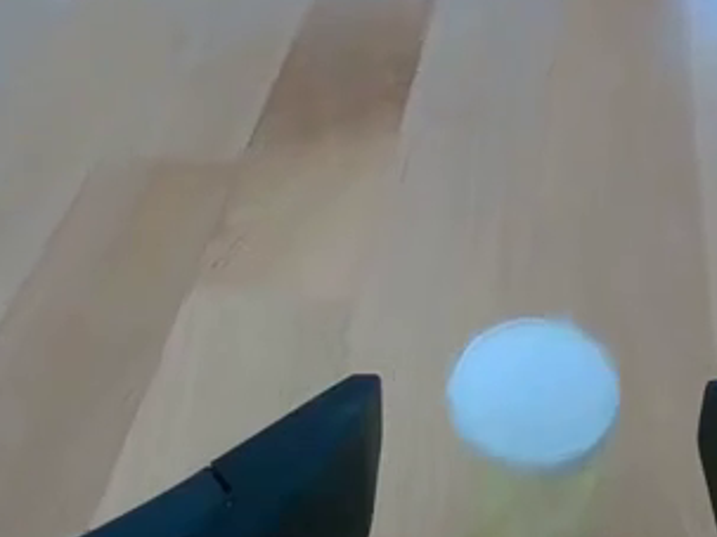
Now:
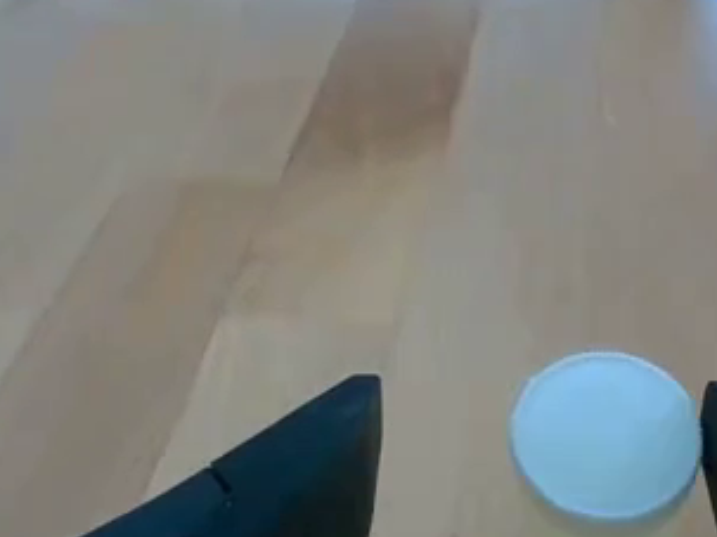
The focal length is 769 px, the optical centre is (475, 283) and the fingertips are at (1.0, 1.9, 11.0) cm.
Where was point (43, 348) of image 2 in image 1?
[20, 324]
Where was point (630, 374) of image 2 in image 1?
[557, 335]
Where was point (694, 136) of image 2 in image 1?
[641, 113]
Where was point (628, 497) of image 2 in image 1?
[554, 445]
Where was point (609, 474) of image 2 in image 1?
[539, 425]
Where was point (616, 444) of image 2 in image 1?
[546, 399]
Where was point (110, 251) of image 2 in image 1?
[82, 230]
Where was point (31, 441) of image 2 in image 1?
[10, 413]
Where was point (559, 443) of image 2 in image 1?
[494, 398]
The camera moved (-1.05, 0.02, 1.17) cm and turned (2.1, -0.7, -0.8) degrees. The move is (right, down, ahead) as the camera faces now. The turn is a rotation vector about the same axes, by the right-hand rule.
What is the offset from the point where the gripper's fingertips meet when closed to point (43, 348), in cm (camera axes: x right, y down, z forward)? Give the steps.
Same point in image 1: (20, 324)
Lens distortion: small, but the shift is too small to rely on once the turn is undone
Estimated depth ≈ 19.4 cm
Right of the camera = (x - centre x) · depth / focal length = (43 - 475) · 19.4 / 769 = -10.9 cm
Down from the camera = (y - centre y) · depth / focal length = (348 - 283) · 19.4 / 769 = 1.6 cm
Offset = (right, down, depth) - fingertips = (-10.9, 1.6, 19.4) - (1.0, 1.9, 11.0) = (-11.9, -0.3, 8.4) cm
Between the fingers? no
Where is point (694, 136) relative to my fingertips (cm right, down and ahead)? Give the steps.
Same point in image 1: (641, 113)
Lens distortion: small
With the camera's turn undone = (641, 113) rotated by (-2.1, 0.7, 0.8) degrees = (652, 144)
Disparity in x = 652 - 694 = -42 px
Pixels from centre = 652 - 475 = 177 px
Depth = (focal length · move right - pixels from centre · move ahead) / disparity = (769 · (-1.05) - 177 · 1.17) / (-42) = (-807.45 - 207.09) / (-42) = -1014.54 / (-42) = 24.2 cm
Right of the camera = (x - centre x) · depth / focal length = (694 - 475) · 24.2 / 769 = 6.9 cm
Down from the camera = (y - centre y) · depth / focal length = (136 - 283) · 24.2 / 769 = -4.6 cm
Offset = (right, down, depth) - fingertips = (6.9, -4.6, 24.2) - (1.0, 1.9, 11.0) = (5.9, -6.5, 13.2) cm
Between the fingers? no
